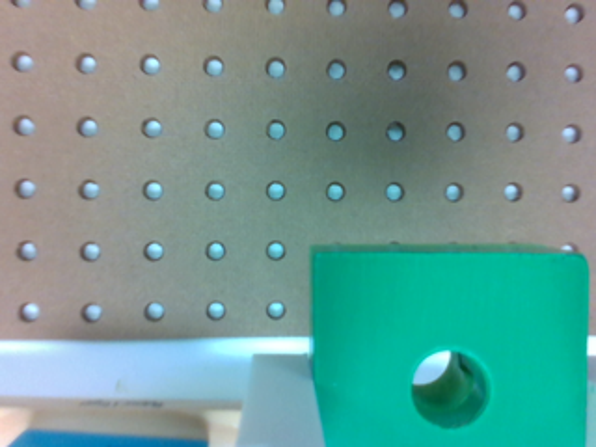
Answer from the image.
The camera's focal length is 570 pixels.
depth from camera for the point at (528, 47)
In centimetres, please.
About 23.5 centimeters.

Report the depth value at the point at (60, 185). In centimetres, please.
Roughly 22.6 centimeters from the viewpoint.

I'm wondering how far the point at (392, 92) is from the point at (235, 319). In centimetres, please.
It's about 11.2 centimeters.

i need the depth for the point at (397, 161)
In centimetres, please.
The camera is 23.3 centimeters from the point at (397, 161).

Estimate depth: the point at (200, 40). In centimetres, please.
It's about 22.6 centimeters away.

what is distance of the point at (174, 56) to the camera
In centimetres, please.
The camera is 22.6 centimeters from the point at (174, 56).

